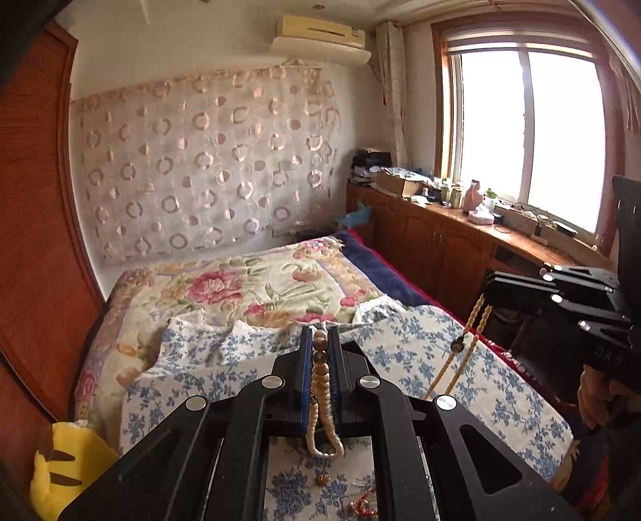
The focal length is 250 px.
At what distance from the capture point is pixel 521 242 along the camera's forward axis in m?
1.023

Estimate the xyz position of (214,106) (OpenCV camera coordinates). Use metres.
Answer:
(-0.822, -1.299, 1.465)

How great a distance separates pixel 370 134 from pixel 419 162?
0.592m

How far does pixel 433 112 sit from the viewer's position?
156.7 centimetres

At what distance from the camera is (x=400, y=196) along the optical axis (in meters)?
1.723

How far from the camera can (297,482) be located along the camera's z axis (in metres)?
0.223

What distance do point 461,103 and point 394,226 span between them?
123.9cm

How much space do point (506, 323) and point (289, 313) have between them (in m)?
1.355

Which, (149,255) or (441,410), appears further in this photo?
(149,255)

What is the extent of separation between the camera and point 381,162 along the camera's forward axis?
203.9cm

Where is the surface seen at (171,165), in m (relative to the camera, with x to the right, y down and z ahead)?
(-1.160, -0.838, 1.532)

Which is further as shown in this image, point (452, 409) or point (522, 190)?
point (522, 190)

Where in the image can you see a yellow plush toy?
(64, 469)

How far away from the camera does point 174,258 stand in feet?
6.110

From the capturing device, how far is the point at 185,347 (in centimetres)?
72.8

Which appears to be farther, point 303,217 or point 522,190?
point 303,217

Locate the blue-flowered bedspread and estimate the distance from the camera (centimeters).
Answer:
(421, 349), 42.7 centimeters

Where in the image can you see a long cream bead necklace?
[321, 385]

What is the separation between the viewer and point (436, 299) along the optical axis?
1594 mm

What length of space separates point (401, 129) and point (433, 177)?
1.746ft

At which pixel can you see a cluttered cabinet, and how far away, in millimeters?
(441, 225), 1431 millimeters
